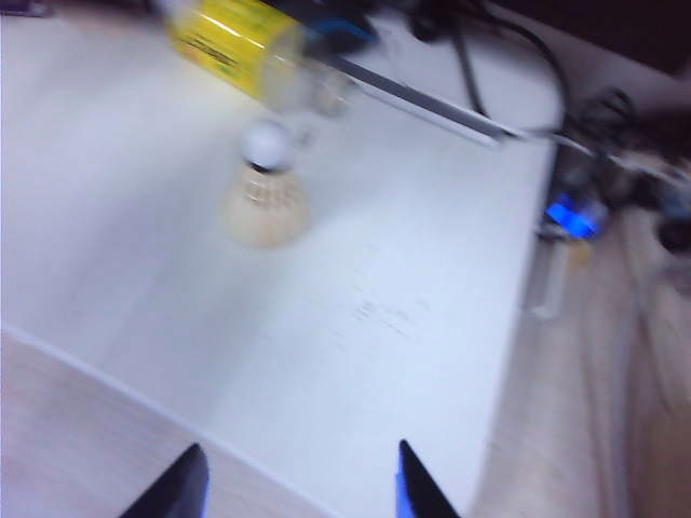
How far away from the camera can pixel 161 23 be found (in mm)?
427

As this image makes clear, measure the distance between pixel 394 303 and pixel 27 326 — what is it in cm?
22.0

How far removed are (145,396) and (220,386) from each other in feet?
0.133

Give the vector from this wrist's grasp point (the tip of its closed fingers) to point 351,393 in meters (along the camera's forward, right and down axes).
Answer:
(0.199, 0.009, 0.045)

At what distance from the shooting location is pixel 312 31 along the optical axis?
396 millimetres

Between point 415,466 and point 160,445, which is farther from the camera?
point 160,445

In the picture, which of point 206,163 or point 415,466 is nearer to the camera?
point 415,466

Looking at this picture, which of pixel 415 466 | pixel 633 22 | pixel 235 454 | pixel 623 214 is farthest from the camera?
pixel 623 214

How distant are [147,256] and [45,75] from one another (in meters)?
0.182

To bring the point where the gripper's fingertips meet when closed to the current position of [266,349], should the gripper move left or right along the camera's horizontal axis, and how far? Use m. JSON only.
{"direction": "left", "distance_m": 0.043}

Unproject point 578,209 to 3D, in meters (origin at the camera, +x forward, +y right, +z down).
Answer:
(0.449, 0.206, -0.043)

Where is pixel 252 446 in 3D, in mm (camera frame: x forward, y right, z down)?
(271, -55, 104)

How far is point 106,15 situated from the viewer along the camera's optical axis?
42.0 centimetres

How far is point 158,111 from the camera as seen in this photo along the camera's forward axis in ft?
1.238

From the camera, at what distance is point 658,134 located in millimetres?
497

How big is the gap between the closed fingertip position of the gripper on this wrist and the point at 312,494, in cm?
19.2

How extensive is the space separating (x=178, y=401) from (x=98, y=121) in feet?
0.722

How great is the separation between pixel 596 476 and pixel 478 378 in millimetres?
131

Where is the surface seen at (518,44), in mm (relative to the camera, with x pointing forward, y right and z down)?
(497, 168, -214)

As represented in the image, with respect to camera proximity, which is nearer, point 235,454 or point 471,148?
point 235,454

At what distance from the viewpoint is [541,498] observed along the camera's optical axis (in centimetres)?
34.1

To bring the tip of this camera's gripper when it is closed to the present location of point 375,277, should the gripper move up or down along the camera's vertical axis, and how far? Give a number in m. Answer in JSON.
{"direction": "up", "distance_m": 0.023}

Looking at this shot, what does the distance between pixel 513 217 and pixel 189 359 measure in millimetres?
259

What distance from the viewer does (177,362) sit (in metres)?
0.287

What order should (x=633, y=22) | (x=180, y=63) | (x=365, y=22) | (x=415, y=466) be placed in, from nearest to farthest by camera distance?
(x=415, y=466) < (x=633, y=22) < (x=180, y=63) < (x=365, y=22)

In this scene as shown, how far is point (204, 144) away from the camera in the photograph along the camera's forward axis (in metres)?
0.370

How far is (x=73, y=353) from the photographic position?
11.02 inches
